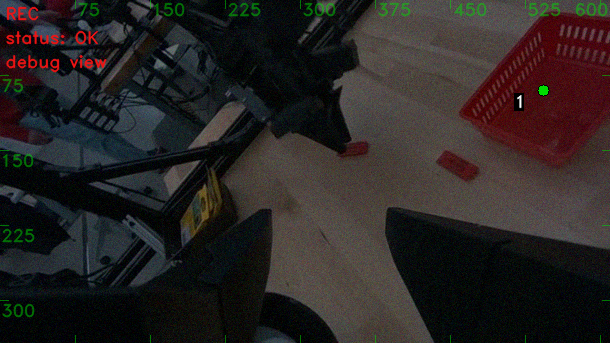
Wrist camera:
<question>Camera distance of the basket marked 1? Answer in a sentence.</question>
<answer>The basket marked 1 sits about 360 mm away.</answer>
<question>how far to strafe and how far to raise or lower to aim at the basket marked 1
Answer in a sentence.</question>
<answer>Move the gripper 271 mm right and 16 mm up.</answer>
